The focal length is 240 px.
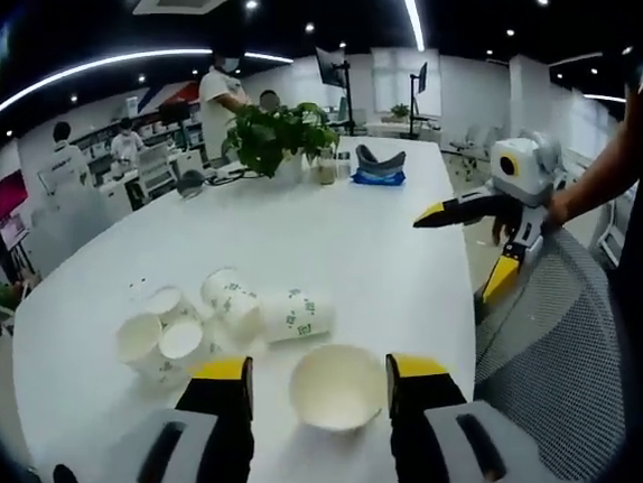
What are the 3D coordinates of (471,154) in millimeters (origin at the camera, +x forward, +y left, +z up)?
(3243, -2541, 1490)

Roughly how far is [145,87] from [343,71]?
5.02 meters

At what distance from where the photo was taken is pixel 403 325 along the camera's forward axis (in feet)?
0.95

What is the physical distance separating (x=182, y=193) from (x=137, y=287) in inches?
21.45

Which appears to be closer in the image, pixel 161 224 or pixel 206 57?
pixel 161 224

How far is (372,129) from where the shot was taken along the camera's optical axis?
340.7cm

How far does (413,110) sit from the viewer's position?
8.344 feet

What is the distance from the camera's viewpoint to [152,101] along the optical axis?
380.1 cm

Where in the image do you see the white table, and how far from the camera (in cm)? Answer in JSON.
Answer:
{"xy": [356, 247], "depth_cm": 45.6}

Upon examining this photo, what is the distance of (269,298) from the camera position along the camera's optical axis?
0.847 ft

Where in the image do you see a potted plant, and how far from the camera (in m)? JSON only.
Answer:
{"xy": [278, 135], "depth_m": 0.672}

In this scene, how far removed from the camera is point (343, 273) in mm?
391

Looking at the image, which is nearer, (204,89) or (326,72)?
(204,89)

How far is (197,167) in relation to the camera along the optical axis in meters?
2.81

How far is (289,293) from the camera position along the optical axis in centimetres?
27.1

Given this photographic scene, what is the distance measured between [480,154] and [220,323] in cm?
425.1

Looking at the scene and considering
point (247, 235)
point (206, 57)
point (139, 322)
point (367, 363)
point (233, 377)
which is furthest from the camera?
point (206, 57)

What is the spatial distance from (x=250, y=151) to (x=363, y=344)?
66.8cm

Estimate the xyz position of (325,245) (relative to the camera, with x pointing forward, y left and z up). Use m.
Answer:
(0.467, -0.008, -0.009)
